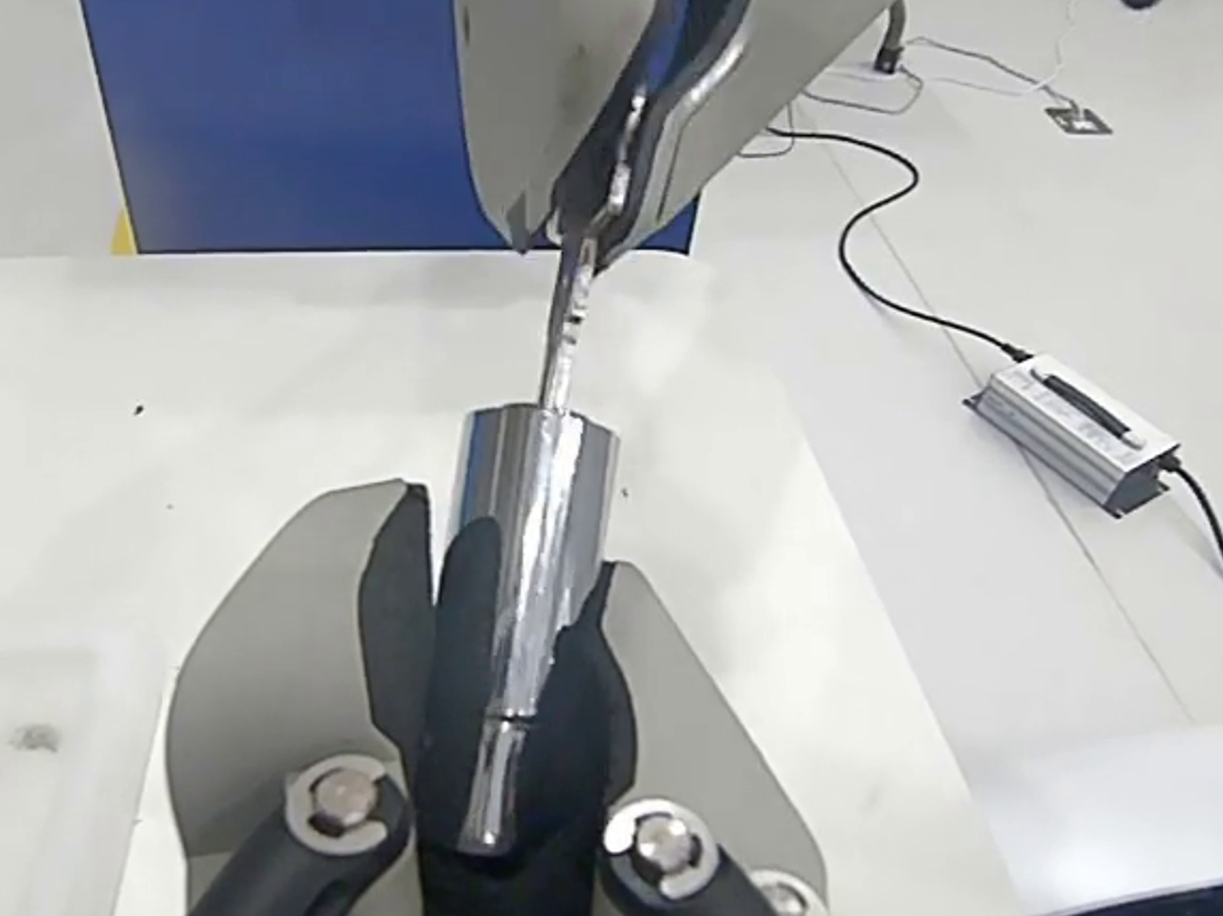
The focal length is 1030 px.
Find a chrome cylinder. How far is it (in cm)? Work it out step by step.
Location: (538, 472)
Edge pixels: (484, 854), (546, 407)
Span in the image = sqrt((546 - 484)^2 + (854 - 407)^2) = 451 px
True span: about 5.1 cm
Distance = focal length * true span / span in the image = 1030 * 5.1 / 451 = 11.6 cm
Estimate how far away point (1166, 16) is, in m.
2.837
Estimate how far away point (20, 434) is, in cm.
53.2
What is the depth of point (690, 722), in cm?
9.8
